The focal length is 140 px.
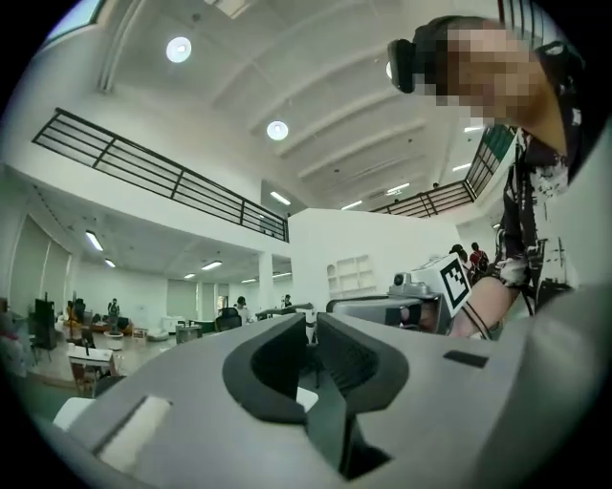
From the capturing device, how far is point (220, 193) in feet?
10.163

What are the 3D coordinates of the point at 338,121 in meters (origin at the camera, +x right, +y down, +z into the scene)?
(1.167, -4.537, 4.384)

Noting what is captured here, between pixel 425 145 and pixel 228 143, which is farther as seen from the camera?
pixel 425 145

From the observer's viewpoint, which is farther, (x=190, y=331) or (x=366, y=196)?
(x=366, y=196)

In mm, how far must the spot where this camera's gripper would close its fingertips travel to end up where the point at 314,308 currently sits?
3601

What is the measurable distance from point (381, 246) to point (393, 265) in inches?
19.16

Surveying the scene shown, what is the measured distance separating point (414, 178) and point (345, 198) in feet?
13.791

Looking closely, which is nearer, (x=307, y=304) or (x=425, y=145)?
(x=307, y=304)

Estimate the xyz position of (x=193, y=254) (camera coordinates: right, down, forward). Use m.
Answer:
(-3.168, 0.328, 3.386)

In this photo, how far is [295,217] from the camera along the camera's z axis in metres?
4.728

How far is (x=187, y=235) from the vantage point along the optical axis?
213.1 centimetres

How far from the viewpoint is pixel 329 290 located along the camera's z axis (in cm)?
324.6

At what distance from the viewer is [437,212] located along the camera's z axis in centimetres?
352.9

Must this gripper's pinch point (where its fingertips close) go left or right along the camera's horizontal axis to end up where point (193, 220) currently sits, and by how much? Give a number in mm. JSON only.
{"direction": "left", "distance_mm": 2049}

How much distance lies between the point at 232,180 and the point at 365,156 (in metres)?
5.540

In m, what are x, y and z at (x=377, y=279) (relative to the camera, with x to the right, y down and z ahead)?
(1.439, 0.761, 2.767)

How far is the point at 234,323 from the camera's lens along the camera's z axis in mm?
2256

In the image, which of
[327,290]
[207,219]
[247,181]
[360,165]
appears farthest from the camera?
[360,165]

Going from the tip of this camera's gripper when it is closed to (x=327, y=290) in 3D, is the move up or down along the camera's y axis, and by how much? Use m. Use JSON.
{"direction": "down", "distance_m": 1.094}

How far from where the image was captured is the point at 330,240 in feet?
12.134

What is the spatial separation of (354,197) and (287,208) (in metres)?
4.014

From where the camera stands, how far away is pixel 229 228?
2.809m

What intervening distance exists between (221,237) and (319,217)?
2.636m

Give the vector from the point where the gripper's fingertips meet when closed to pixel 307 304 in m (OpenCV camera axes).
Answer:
(-0.015, 1.435, 3.204)

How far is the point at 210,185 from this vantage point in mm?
2875

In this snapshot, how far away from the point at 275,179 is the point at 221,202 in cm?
291.9

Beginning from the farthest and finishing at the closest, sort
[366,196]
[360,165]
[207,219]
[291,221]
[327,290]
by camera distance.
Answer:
[366,196] → [360,165] → [291,221] → [327,290] → [207,219]
